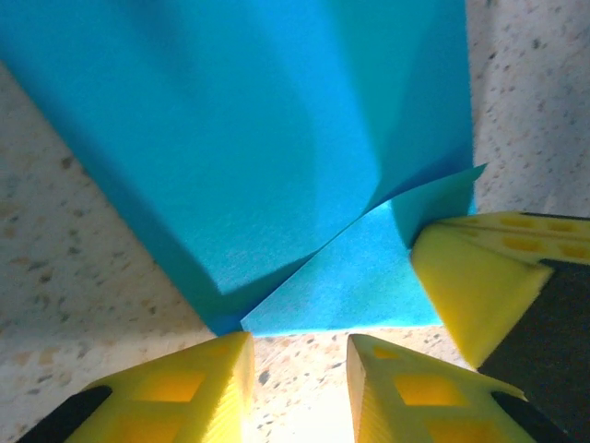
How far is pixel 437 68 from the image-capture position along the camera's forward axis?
97mm

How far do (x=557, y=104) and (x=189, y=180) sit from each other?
0.143 metres

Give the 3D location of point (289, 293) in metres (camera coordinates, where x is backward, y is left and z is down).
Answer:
(-0.098, 0.002, 0.020)

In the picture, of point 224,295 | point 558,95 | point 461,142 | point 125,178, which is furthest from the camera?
point 558,95

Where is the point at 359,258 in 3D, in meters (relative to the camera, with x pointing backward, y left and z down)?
(-0.107, -0.019, 0.011)

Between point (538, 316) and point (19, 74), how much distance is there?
0.115 meters

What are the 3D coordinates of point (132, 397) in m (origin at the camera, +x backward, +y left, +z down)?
(-0.062, 0.028, 0.031)

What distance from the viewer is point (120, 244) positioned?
7.1cm

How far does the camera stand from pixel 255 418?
0.109m

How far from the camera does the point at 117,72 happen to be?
0.197 feet

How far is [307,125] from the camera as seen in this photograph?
8.3 centimetres

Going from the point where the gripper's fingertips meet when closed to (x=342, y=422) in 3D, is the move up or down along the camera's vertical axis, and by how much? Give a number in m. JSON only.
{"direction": "down", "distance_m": 0.042}

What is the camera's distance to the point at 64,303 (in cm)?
6.9

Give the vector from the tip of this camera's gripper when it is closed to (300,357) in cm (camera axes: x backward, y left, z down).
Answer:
(-1.7, -0.1, 0.8)

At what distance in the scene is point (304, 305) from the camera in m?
0.102

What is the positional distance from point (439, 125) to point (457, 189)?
2.5 centimetres

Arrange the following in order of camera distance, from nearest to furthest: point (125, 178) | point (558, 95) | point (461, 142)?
point (125, 178)
point (461, 142)
point (558, 95)

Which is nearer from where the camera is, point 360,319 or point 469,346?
point 469,346

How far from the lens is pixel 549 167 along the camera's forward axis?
151 mm

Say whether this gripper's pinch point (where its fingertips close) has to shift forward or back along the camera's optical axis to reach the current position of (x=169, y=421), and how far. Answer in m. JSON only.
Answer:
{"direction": "back", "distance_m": 0.035}

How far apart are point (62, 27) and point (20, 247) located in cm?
3.7

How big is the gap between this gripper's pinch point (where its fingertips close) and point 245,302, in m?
0.019

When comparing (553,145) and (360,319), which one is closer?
(360,319)

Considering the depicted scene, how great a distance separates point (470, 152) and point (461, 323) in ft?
0.181

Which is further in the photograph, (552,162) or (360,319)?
(552,162)

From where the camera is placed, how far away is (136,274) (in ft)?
0.244
